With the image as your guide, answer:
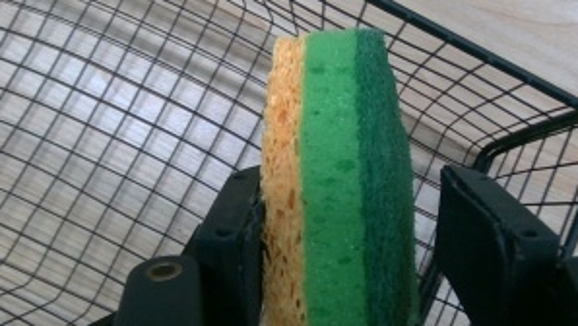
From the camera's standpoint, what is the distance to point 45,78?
19.2 centimetres

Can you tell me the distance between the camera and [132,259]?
179 millimetres

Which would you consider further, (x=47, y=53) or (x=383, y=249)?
(x=47, y=53)

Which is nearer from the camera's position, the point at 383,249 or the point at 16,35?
the point at 383,249

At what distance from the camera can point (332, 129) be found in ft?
0.24

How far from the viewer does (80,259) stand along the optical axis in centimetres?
17.9

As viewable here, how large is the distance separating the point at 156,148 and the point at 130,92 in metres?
0.03

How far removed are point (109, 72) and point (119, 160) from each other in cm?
3.9

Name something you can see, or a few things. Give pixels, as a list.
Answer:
- black wire basket (530, 84)
- sponge (342, 208)

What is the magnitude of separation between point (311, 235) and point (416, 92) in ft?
0.44

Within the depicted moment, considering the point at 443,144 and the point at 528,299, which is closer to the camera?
the point at 528,299

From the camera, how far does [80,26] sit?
0.20 meters

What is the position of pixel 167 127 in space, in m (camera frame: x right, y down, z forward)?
(-0.052, -0.015, 0.187)

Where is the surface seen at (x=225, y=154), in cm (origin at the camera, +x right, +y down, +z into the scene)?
(-2.7, -0.4, 18.5)

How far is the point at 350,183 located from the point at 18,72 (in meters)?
0.18

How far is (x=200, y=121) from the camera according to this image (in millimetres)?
188

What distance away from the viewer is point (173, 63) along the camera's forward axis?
192 mm

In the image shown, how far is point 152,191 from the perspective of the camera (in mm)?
183
